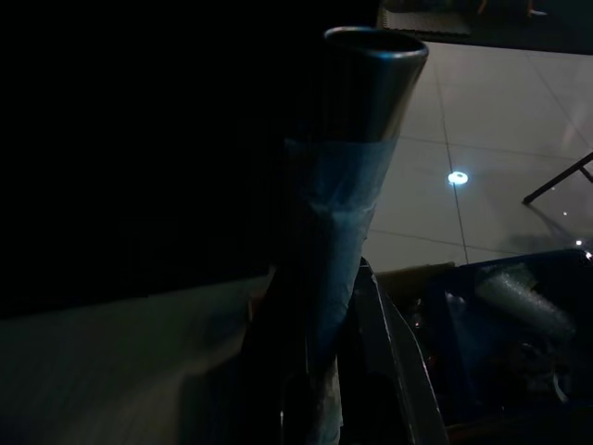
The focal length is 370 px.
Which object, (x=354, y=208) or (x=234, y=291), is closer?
(x=354, y=208)

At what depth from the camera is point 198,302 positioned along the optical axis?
35.11 inches

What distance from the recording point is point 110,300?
0.876 meters

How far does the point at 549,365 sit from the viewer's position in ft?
1.924

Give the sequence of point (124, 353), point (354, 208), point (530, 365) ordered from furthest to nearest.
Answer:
point (124, 353) > point (530, 365) > point (354, 208)

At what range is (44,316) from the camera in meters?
0.855

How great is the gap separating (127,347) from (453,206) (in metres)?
0.978

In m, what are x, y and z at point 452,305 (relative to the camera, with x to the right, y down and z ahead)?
(0.287, 0.151, 0.693)

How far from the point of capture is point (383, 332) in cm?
7.1

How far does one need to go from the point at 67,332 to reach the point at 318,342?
0.947 metres

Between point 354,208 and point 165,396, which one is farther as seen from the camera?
point 165,396

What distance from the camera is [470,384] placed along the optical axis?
0.600 m

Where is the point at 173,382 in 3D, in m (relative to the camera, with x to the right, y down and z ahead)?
(-0.258, 0.329, 0.773)

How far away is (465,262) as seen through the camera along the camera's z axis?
99.8cm

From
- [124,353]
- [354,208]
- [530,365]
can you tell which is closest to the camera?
[354,208]

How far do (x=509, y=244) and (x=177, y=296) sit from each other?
90.5cm

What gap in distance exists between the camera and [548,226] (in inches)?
43.39

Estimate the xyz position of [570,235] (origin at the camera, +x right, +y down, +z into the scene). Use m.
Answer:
(0.791, 0.031, 1.079)

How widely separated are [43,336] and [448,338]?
856mm

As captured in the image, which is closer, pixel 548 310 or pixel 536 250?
pixel 548 310

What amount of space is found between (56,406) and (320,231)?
918 millimetres

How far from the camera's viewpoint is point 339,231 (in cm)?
6.5

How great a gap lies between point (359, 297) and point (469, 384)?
24.75 inches
